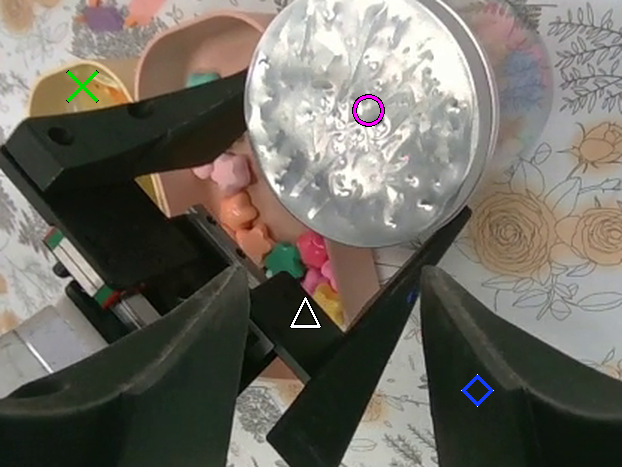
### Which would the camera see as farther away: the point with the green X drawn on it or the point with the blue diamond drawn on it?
My answer is the point with the green X drawn on it.

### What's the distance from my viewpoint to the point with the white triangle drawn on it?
Depth: 0.246 meters.

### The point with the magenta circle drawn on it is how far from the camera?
It's about 0.177 meters away.

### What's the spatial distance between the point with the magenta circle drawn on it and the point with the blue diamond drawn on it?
The distance is about 0.108 meters.

